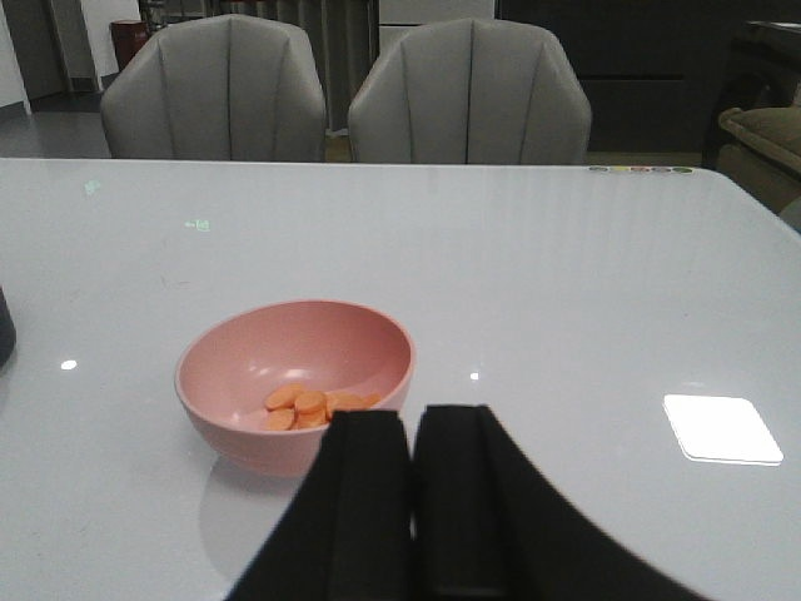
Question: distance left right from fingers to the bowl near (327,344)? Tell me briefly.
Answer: 5.3 centimetres to the left, more or less.

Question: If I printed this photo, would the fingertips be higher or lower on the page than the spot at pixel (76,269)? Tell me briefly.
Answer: In the photo, the fingertips appear lower than the spot at pixel (76,269).

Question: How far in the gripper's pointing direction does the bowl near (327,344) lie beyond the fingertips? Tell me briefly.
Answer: 28.2 centimetres in the pointing direction.

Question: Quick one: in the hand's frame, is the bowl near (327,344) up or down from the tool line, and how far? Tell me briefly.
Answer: The gripper should go 11.5 centimetres down.

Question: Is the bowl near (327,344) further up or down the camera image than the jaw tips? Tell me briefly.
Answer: In the camera image, the bowl near (327,344) appears further up.

